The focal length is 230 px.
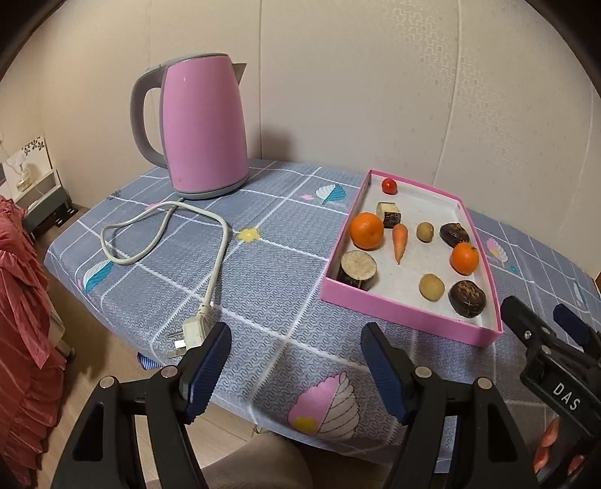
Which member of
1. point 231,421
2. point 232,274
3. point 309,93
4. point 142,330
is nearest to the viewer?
point 142,330

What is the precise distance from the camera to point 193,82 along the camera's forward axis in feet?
0.737

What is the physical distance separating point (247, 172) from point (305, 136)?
0.162 m

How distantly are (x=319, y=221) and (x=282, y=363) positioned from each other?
19.6 centimetres

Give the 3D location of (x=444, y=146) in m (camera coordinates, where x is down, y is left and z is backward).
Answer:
(-0.221, -0.286, -0.335)

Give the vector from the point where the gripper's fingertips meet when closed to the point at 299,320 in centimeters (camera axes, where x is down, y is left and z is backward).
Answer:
(1.6, -0.3, -6.4)

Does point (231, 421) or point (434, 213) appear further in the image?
point (231, 421)

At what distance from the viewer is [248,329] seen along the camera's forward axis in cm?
18.7

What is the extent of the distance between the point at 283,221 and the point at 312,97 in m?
0.286

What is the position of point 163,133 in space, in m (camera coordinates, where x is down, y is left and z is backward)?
(-0.204, 0.210, -0.280)

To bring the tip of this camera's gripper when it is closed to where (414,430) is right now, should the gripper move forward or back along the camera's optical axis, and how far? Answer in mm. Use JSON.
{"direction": "back", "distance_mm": 84}

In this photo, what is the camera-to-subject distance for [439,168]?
0.368 meters

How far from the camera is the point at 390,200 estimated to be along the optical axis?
0.359 meters

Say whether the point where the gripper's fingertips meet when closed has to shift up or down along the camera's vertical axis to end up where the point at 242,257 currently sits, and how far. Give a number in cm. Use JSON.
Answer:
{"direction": "up", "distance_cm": 4.0}

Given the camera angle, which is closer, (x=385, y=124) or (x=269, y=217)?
(x=269, y=217)

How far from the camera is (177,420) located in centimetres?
5.0

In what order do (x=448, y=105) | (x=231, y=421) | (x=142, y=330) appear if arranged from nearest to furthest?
(x=142, y=330), (x=448, y=105), (x=231, y=421)

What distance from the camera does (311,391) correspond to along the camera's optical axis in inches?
5.85

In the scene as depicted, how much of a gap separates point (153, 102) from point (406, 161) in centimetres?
73.9

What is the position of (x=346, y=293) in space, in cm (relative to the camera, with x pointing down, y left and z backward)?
(2.6, -4.2, -18.8)

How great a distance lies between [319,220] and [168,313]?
0.217 metres

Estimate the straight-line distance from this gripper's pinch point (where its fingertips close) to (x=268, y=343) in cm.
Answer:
6.1

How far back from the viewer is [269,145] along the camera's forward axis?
18.82 inches

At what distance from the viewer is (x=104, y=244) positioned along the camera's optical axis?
237mm

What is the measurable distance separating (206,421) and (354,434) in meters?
0.548

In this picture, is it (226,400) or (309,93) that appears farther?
(309,93)

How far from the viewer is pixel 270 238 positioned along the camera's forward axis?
0.277 meters
